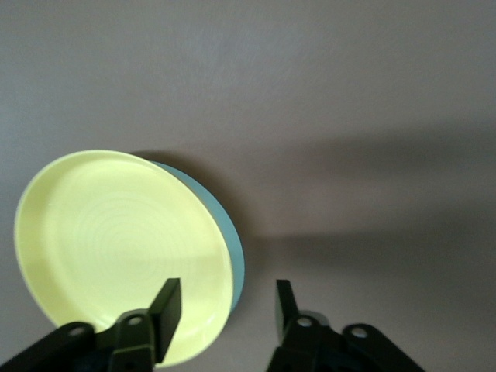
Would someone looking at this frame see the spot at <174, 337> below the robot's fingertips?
yes
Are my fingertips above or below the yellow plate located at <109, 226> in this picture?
below
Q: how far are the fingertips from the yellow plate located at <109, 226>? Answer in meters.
roughly 0.153 meters
